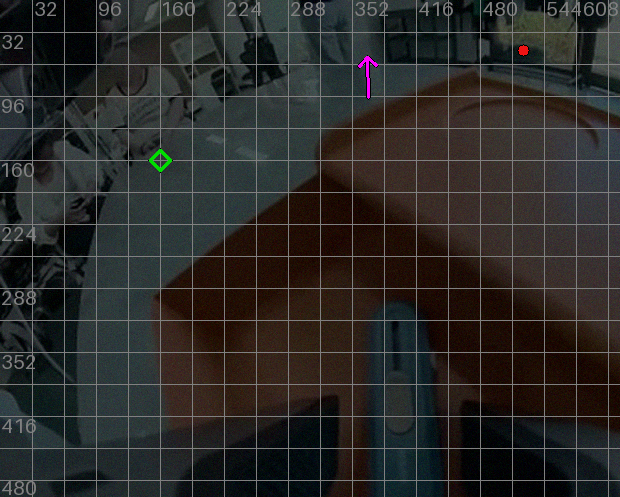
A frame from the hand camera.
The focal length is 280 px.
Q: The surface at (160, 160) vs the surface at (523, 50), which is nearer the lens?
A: The surface at (160, 160).
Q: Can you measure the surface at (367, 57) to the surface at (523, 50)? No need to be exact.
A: 1.6m.
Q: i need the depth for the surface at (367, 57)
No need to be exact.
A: 2.8m.
